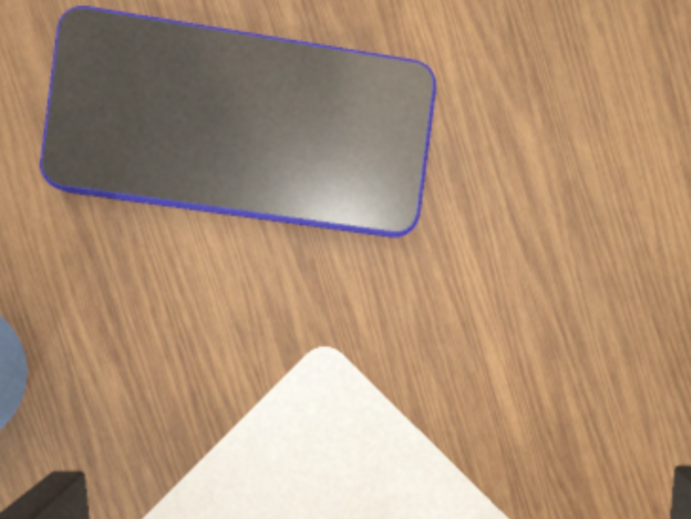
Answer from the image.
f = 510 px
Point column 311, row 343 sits 21.1 cm from the camera.
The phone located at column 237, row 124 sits 20.8 cm from the camera.
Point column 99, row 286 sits 21.1 cm from the camera.
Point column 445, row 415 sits 20.9 cm from the camera.
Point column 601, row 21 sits 22.1 cm from the camera.
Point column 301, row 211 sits 20.6 cm from the camera.
